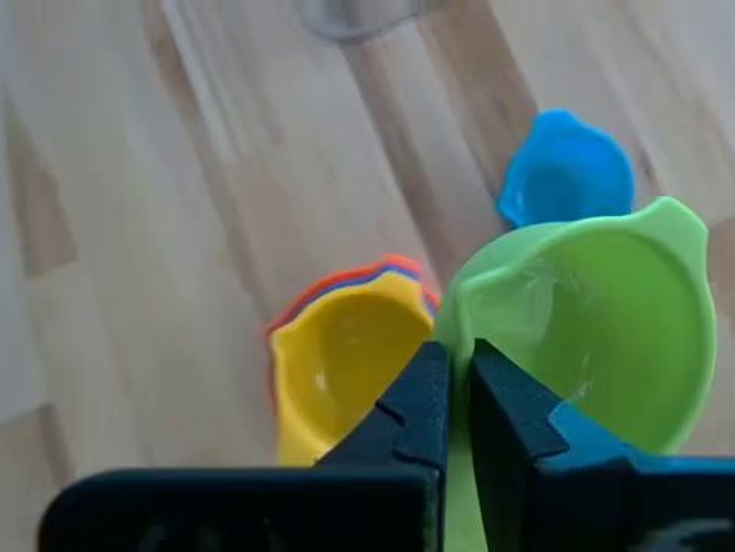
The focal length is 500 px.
Estimate how far the green measuring cup at (597, 338) lies from pixel (545, 77) in the physical scene.
1: 0.198 m
2: 0.103 m
Answer: 1: 0.198 m
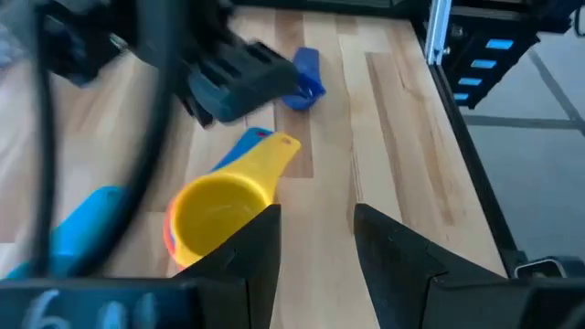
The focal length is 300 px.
Estimate how far pixel (468, 271) lies from pixel (163, 217) in the physical scene.
1: 0.439 m
2: 0.273 m
Answer: 2: 0.273 m
